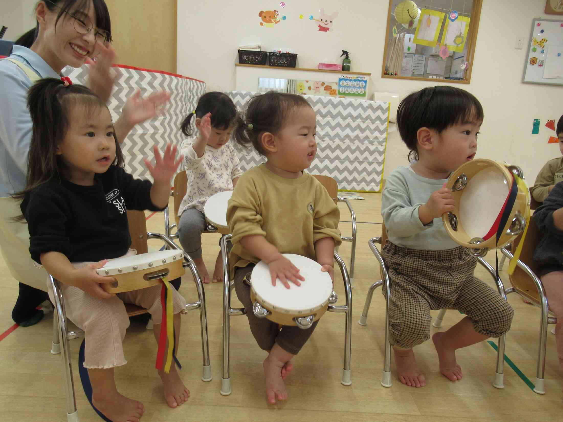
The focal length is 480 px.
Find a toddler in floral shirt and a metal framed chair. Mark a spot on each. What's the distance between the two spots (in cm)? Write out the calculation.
Toddler in floral shirt: at (206, 171), depth ≈ 146.3 cm
Metal framed chair: at (532, 294), depth ≈ 106.7 cm
Gap across the image ≈ 85.2 cm
Depth gap = 146.3 − 106.7 = 39.6 cm
Total distance = √(gap across the image² + depth gap²) = √(85.2² + 39.6²) = 94.0 cm
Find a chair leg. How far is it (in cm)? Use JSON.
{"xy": [225, 320], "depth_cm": 97.0}
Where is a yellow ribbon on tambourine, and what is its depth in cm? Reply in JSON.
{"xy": [527, 223], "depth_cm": 84.5}
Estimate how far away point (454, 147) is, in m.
1.007
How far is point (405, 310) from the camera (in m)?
0.980
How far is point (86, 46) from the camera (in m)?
1.037
